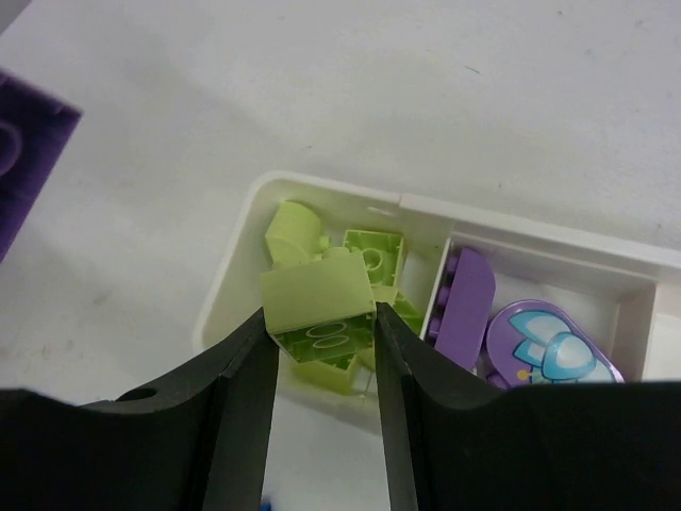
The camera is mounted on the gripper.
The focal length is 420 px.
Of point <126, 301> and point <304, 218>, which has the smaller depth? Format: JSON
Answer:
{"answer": "point <304, 218>"}
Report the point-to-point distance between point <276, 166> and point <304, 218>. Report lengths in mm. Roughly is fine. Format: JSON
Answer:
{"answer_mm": 79}
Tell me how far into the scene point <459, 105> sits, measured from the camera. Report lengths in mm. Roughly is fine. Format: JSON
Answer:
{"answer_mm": 259}
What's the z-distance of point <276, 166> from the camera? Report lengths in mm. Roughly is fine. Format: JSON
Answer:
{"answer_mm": 276}
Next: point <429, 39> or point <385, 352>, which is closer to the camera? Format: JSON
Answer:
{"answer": "point <385, 352>"}
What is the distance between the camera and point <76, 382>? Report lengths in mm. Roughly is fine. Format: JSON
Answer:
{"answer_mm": 266}
